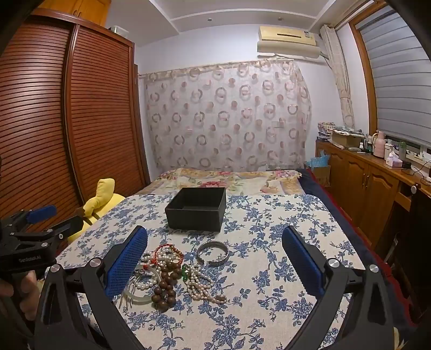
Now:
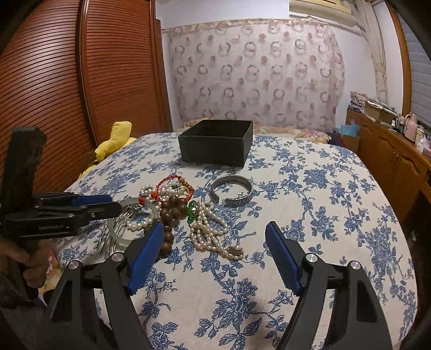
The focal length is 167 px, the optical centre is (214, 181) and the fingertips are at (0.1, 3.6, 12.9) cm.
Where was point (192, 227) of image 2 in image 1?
[187, 285]
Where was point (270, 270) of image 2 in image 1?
[247, 306]
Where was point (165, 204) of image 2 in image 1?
[164, 268]
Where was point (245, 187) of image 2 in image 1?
[222, 249]
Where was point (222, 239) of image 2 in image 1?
[210, 291]
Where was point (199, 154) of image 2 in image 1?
[183, 223]
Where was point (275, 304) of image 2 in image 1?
[252, 328]
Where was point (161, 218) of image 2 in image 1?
[164, 280]
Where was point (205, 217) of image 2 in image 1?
[196, 277]
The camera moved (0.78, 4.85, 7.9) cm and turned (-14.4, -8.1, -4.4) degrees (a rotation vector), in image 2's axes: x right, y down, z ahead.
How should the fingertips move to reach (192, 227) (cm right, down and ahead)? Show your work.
In image 1: (187, 285)
Lens distortion: too large to triangulate
Depth ≈ 18.8 cm
Right of the camera ≈ -2.6 cm
Down from the camera ≈ 5.4 cm
Offset = (right, down, depth) − fingertips = (-2.6, 5.4, 18.8) − (0.1, 3.6, 12.9) = (-2.7, 1.8, 5.9) cm
Is that point where the fingertips would close? no
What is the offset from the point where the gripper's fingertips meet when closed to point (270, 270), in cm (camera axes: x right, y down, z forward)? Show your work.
In image 1: (247, 306)
Lens distortion: too large to triangulate
Depth ≈ 14.0 cm
Right of the camera ≈ 5.5 cm
Down from the camera ≈ 8.7 cm
Offset = (right, down, depth) − fingertips = (5.5, 8.7, 14.0) − (0.1, 3.6, 12.9) = (5.4, 5.1, 1.1) cm
Is that point where the fingertips would close? no
